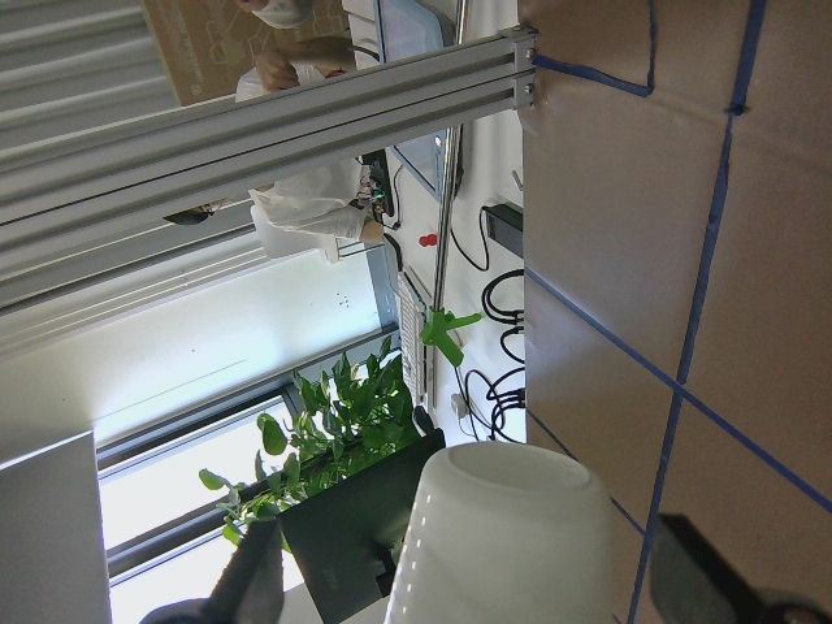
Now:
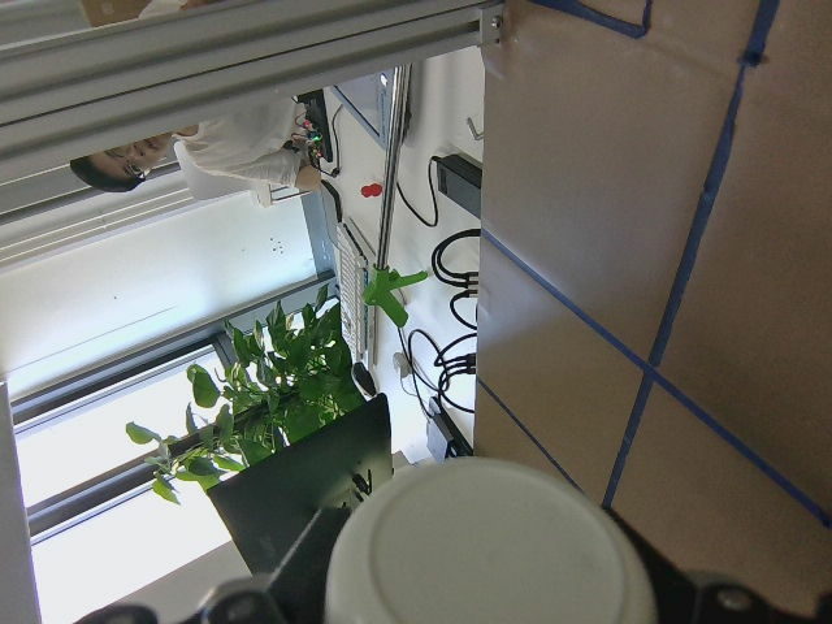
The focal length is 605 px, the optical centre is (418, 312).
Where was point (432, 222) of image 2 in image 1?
[483, 267]
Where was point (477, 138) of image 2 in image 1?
[521, 188]
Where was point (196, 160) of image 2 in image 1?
[270, 216]
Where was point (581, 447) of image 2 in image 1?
[625, 471]
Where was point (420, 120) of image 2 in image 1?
[471, 174]
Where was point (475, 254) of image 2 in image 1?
[520, 292]
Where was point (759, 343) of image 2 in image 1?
[769, 356]
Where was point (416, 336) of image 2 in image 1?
[472, 376]
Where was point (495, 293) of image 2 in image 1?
[540, 326]
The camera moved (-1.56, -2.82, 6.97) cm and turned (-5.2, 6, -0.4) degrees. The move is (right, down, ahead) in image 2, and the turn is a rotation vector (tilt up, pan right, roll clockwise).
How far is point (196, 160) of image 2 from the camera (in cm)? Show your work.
Same point in image 1: (270, 216)
Lens distortion: small
Without the rotation = (270, 216) rotated by (5.2, -6, 0.4) degrees = (198, 153)
Disparity in y = 153 − 160 = -7 px, too small to triangulate
Estimated depth ≈ 153.8 cm
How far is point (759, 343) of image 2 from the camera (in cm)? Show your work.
Same point in image 1: (769, 356)
Lens distortion: small
Without the rotation = (769, 356) rotated by (5.2, -6, 0.4) degrees = (688, 302)
Disparity in x = 688 − 759 = -71 px
Pixels from centre = 688 − 418 = 270 px
Depth = (focal length × move right − pixels from centre × move ahead) / disparity = (605 × (-1.56) − 270 × 6.97) / (-71) = (-943.8 − 1881.9) / (-71) = -2825.7 / (-71) = 39.8 cm
